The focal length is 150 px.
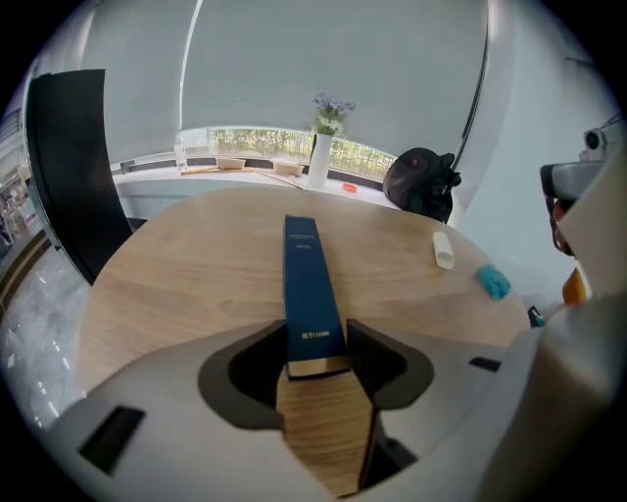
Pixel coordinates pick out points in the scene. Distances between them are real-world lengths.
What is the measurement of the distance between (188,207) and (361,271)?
343 millimetres

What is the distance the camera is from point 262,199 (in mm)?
312

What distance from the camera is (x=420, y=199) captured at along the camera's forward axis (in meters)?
0.594

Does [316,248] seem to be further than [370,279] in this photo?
No

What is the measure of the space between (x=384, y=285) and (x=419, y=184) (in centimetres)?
64.7

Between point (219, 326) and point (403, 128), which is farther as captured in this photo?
point (403, 128)

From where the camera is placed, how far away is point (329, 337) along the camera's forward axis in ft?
0.307

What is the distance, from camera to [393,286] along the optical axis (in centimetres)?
17.7

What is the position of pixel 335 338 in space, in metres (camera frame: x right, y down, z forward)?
(0.015, 0.062, 0.094)

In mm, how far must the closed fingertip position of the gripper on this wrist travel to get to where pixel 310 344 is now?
25

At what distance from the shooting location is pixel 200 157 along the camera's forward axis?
2.363 feet

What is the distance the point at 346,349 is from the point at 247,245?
0.168 meters

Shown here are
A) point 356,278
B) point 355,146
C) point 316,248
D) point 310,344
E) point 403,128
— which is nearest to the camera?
point 310,344

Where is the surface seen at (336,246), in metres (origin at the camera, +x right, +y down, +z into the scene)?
(0.035, -0.005, 0.223)

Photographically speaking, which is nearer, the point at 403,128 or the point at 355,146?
the point at 403,128

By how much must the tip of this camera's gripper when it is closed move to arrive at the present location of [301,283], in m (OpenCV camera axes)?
(-0.018, -0.027, 0.004)

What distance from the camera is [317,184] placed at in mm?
688

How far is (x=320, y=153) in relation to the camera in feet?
1.998

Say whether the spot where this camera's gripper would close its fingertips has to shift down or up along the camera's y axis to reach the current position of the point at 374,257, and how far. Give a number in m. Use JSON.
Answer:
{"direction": "up", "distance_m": 0.042}

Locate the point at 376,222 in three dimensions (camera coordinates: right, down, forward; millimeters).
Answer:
(147, -65, 326)

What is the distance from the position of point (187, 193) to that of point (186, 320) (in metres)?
0.828

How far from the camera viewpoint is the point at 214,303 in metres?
0.120

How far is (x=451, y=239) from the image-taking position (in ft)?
1.200

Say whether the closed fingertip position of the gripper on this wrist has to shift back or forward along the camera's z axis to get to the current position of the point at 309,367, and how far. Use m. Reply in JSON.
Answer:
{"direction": "back", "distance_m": 0.031}

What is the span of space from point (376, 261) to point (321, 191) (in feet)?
1.681

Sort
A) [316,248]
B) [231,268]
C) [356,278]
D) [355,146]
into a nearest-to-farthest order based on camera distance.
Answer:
[316,248] → [231,268] → [356,278] → [355,146]

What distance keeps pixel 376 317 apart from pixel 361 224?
207 mm
